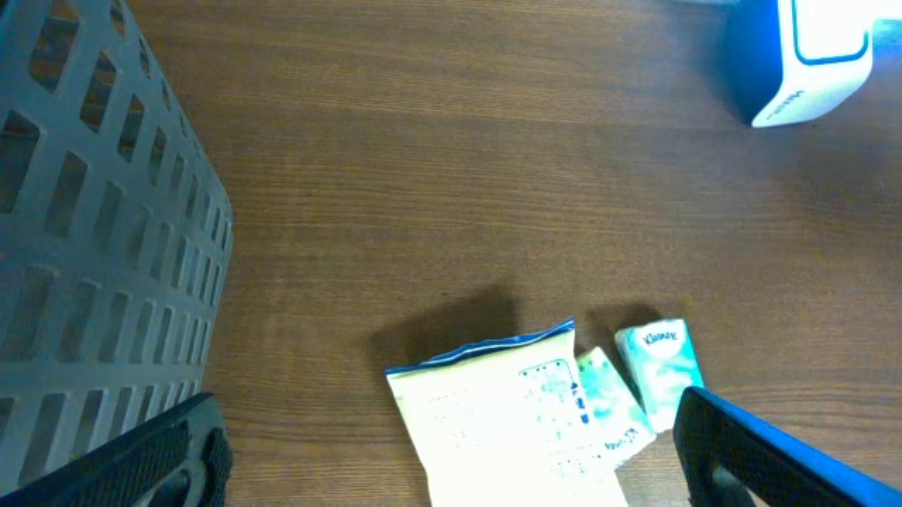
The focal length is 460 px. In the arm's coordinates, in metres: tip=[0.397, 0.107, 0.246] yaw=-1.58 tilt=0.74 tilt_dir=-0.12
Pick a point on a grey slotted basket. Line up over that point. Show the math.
Grey slotted basket: at (117, 210)
Where the gripper would land: (418, 396)
Error right in the image ~ -0.130 m
Error up in the image ~ 0.075 m
Image right, in the arm's axes = (cos(yaw), sin(yaw)) = (cos(-1.58), sin(-1.58)) = (-0.009, -1.000)
Image up, in the arm's axes = (-sin(yaw), cos(yaw)) = (1.000, -0.009)
Move = error right * image right + error up * image up = -0.130 * (-0.009, -1.000) + 0.075 * (1.000, -0.009) = (0.076, 0.129) m
Goal = tip + move = (0.397, 0.107) + (0.076, 0.129) = (0.473, 0.236) m
Distance to move = sqrt(0.076**2 + 0.129**2) = 0.150 m
Lined up already (within 0.02 m)? 0.150 >= 0.02, so no
